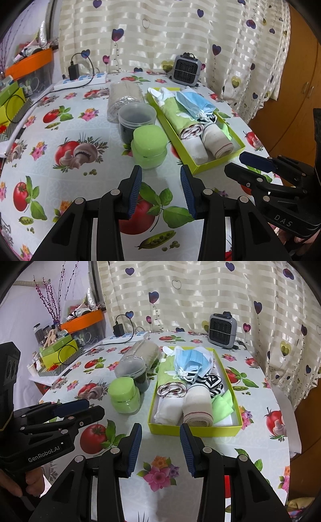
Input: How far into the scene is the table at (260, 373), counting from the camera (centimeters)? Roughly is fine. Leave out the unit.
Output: 28
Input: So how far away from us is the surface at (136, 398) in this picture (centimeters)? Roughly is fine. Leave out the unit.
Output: 22
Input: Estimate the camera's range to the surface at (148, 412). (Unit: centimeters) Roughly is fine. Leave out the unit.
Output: 24
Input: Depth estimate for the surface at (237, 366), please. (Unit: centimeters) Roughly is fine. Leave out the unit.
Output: 32
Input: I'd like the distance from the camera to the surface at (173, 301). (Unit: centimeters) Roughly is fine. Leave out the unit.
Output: 46
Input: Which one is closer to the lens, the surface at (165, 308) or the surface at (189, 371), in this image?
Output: surface at (189, 371)
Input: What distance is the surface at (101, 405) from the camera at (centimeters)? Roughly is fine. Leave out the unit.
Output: 27
